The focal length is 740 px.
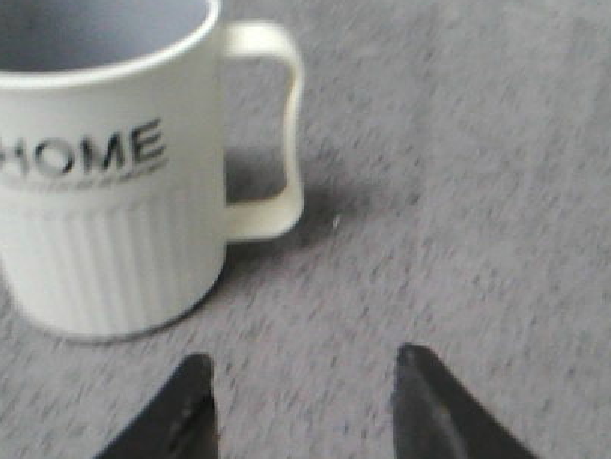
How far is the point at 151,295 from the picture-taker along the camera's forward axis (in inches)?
9.40

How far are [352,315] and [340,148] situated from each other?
0.332 feet

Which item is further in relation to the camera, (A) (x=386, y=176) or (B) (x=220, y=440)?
(A) (x=386, y=176)

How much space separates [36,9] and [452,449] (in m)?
0.210

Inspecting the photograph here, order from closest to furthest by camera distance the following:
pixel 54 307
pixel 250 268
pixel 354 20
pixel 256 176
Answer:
pixel 54 307 < pixel 250 268 < pixel 256 176 < pixel 354 20

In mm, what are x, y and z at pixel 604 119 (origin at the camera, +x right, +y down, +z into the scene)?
(141, -52, 351)

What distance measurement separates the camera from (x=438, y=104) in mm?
360

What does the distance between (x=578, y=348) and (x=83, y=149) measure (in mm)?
166

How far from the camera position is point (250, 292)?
0.861 ft

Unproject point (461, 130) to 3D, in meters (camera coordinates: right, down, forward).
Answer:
(0.072, -0.046, 0.343)

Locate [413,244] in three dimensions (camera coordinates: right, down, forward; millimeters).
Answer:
(41, 6, 282)

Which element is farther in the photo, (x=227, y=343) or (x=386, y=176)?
(x=386, y=176)

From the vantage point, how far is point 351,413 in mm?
224

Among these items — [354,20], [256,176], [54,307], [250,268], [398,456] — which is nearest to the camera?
[398,456]

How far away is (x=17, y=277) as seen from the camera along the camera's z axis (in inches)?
9.25

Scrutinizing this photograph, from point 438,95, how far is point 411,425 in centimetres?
28.6

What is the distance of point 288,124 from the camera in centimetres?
24.4

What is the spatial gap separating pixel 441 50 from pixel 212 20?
225 millimetres

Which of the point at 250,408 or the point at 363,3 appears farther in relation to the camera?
the point at 363,3

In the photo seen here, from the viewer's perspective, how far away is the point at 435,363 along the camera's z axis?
109 mm

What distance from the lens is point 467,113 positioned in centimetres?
35.4

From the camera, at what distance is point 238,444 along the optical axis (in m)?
0.216
